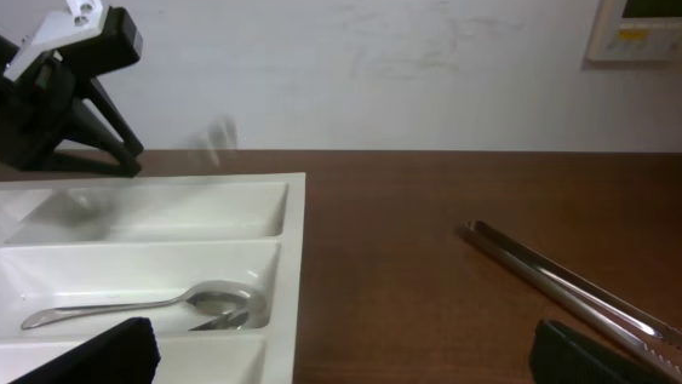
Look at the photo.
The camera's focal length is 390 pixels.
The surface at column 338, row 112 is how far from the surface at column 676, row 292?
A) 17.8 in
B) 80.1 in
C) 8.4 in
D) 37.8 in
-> A
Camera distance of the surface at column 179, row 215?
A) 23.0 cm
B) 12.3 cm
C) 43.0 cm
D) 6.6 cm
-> C
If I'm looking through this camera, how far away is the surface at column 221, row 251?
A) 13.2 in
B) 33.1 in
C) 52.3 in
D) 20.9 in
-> A
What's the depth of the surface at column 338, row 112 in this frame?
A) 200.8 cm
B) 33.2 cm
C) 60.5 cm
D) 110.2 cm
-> C
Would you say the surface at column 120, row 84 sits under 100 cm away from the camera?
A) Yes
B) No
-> A
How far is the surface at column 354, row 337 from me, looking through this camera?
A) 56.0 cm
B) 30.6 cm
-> B
